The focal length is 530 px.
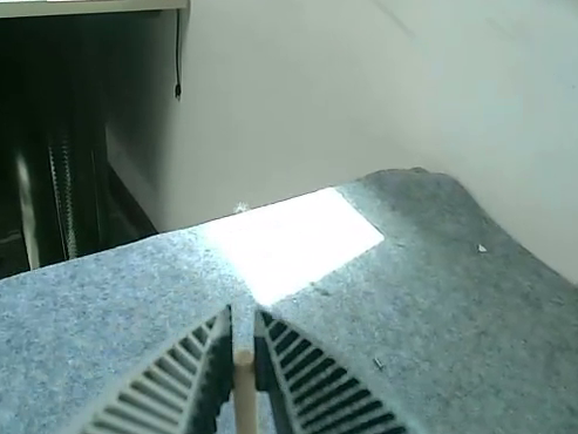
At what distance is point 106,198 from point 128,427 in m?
1.22

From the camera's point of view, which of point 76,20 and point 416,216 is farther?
point 76,20

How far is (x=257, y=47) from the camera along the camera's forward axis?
0.82 meters

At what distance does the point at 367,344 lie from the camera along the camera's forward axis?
1.239 feet

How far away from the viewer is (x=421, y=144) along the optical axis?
590 mm

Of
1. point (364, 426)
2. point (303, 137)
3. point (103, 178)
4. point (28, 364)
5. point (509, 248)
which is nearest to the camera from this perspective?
point (364, 426)

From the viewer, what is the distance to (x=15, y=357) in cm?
33.8

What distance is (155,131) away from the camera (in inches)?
49.98

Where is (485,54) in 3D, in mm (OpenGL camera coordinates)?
(183, 151, -498)

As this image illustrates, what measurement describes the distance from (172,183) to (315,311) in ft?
3.01

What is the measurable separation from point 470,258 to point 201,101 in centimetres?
70.3

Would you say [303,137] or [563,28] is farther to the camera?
[303,137]

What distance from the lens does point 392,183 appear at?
0.53m

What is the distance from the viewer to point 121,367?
0.34m

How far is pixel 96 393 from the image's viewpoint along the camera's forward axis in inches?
12.82

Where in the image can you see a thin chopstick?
(246,414)

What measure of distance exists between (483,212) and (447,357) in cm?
18.9

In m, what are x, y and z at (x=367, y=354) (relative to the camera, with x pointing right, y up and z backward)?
(0.055, -0.097, -0.370)
